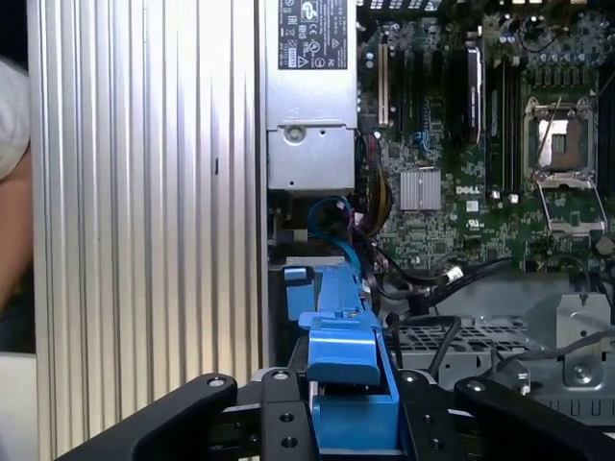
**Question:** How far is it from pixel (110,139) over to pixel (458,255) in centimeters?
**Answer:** 42.1 cm.

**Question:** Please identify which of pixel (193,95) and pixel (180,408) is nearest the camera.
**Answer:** Pixel (180,408).

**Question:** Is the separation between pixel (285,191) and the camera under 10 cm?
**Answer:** No.

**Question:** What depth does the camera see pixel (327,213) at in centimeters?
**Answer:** 35.9 cm.

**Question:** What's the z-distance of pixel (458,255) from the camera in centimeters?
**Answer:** 42.1 cm.

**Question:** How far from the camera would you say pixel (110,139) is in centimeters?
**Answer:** 44.1 cm.

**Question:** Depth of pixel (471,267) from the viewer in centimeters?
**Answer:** 42.1 cm.

